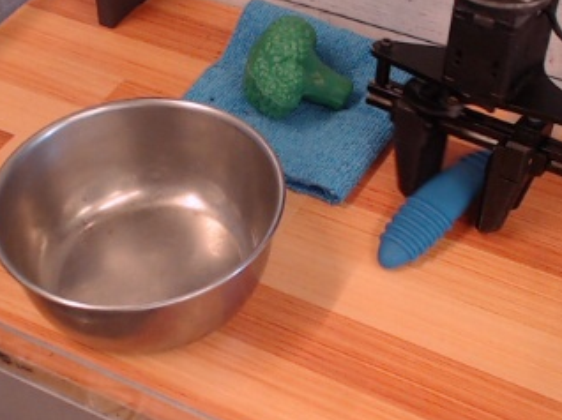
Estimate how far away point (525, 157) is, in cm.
43.8
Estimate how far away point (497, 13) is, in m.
0.408
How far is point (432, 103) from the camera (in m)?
0.466
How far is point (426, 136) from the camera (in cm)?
47.2
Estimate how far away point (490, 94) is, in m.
0.436
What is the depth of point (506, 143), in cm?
44.4
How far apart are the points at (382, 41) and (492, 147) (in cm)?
6.7
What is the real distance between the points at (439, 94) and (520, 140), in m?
0.049
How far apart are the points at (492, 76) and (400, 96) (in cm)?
4.6
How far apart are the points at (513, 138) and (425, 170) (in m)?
0.053
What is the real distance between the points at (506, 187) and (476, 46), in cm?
6.2
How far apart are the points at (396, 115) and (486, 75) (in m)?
0.048
